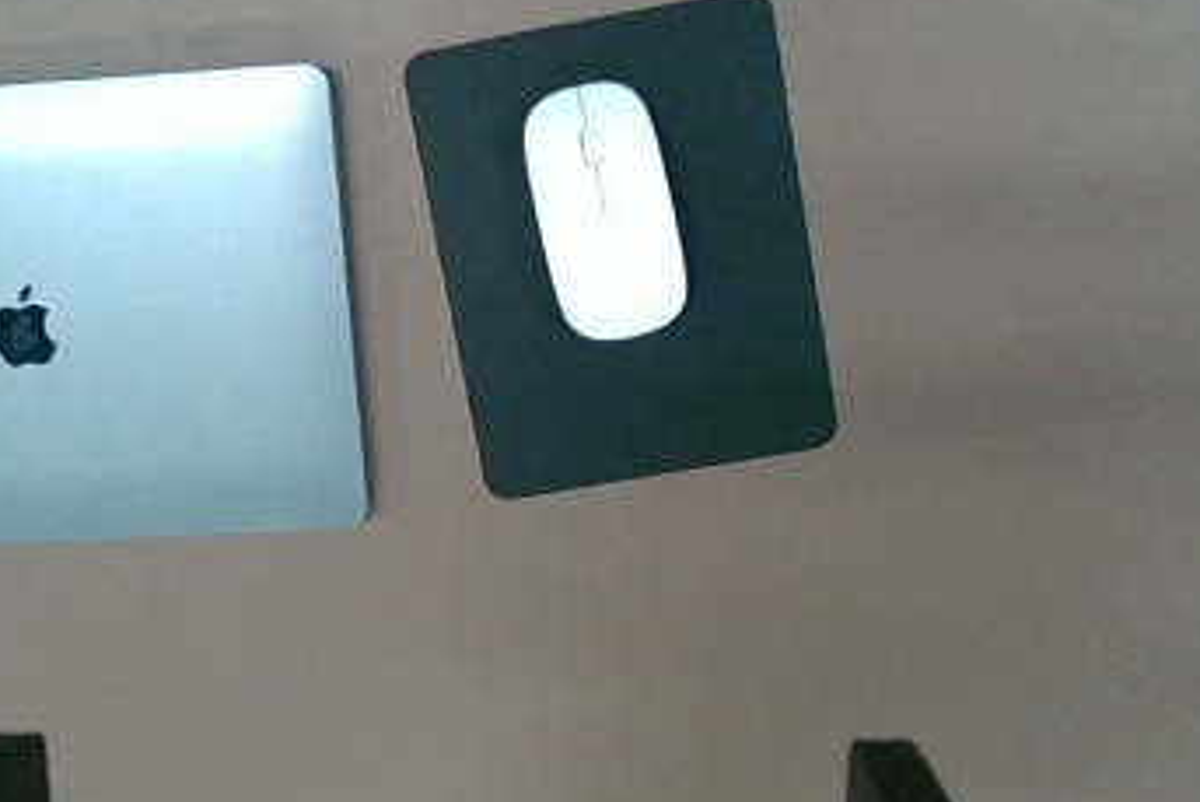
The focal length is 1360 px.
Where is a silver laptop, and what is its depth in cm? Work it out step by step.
Pixel: (5, 309)
Opposite edges: (0, 89), (33, 540)
Apparent size = sqrt((33 - 0)**2 + (540 - 89)**2) = 452 px
Physical size ~ 21.0 cm
Depth = focal length * physical size / apparent size = 1360 * 21.0 / 452 = 63.2 cm
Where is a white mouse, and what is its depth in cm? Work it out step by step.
Pixel: (586, 141)
Opposite edges: (577, 89), (632, 338)
Apparent size = sqrt((632 - 577)**2 + (338 - 89)**2) = 255 px
Physical size ~ 11.2 cm
Depth = focal length * physical size / apparent size = 1360 * 11.2 / 255 = 59.7 cm
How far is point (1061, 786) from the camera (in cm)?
65.2
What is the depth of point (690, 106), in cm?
59.9
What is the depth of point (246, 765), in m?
0.66
